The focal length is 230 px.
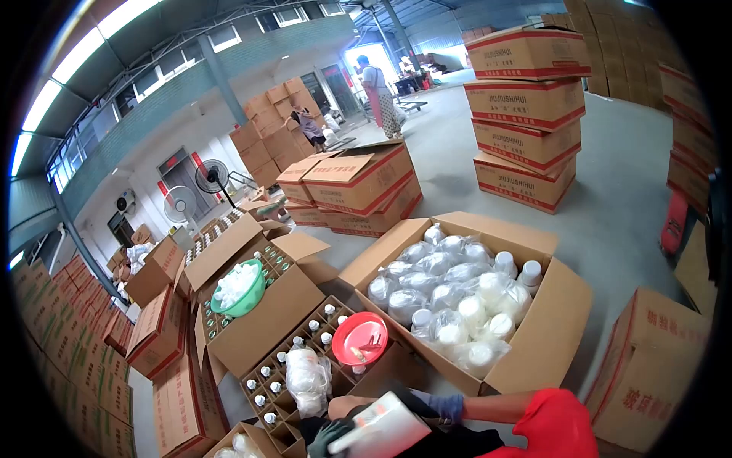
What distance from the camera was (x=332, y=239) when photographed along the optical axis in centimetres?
189.3

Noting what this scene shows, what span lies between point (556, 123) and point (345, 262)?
156.0cm

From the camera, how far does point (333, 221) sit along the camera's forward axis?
201.4 centimetres

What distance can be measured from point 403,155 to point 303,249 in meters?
0.942

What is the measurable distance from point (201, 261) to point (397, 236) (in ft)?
4.566

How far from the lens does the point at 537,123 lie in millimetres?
916

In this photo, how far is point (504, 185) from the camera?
144.5 cm

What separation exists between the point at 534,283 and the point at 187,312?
237.4 cm

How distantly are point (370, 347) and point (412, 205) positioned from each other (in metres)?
1.243

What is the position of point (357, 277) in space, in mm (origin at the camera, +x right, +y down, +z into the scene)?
(-48, 238, 1100)

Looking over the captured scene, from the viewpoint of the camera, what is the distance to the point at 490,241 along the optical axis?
0.930m

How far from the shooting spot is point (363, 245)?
1.683 meters

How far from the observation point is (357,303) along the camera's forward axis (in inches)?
52.52

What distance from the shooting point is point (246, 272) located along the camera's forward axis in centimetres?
105.6

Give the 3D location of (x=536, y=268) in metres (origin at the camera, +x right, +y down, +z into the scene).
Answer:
(0.649, 0.158, 0.717)

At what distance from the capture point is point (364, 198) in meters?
1.446

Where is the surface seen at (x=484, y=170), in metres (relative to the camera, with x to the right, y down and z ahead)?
(0.871, -0.426, 1.551)

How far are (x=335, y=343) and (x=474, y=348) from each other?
0.539m
